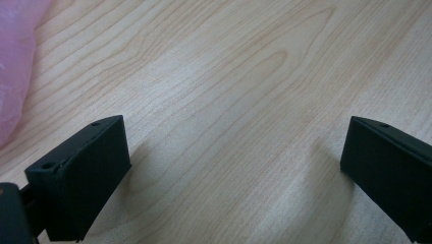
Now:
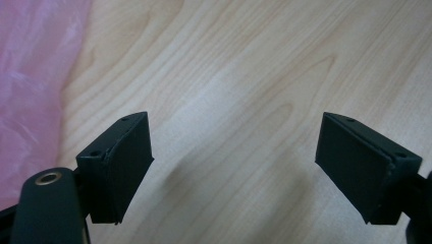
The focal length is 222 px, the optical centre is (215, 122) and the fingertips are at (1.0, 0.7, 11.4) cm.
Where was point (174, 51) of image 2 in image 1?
out of view
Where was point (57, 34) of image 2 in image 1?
out of view
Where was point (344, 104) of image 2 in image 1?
[341, 54]
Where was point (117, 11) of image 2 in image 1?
out of view
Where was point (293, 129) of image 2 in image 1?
[287, 75]
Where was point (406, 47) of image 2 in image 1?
[407, 3]
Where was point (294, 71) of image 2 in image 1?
[291, 20]
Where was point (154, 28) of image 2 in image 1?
out of view
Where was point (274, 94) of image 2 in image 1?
[268, 41]
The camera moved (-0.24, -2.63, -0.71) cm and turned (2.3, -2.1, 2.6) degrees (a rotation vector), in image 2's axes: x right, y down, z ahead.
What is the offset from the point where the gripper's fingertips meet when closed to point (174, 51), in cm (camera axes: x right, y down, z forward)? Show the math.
Same point in image 1: out of view, so can't triangulate
Estimated depth ≈ 15.5 cm
Right of the camera = (x - centre x) * depth / focal length = (174 - 215) * 15.5 / 222 = -2.9 cm
Down from the camera = (y - centre y) * depth / focal length = (51 - 122) * 15.5 / 222 = -5.0 cm
Offset = (right, down, depth) - fingertips = (-2.9, -5.0, 15.5) - (1.0, 0.7, 11.4) = (-3.9, -5.7, 4.1) cm
Between the fingers? no
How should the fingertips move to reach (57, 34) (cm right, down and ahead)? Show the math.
Same point in image 1: out of view, so can't triangulate
Estimated depth ≈ 17.0 cm
Right of the camera ≈ -12.3 cm
Down from the camera ≈ -6.9 cm
Offset = (right, down, depth) - fingertips = (-12.3, -6.9, 17.0) - (1.0, 0.7, 11.4) = (-13.3, -7.6, 5.6) cm
Between the fingers? no
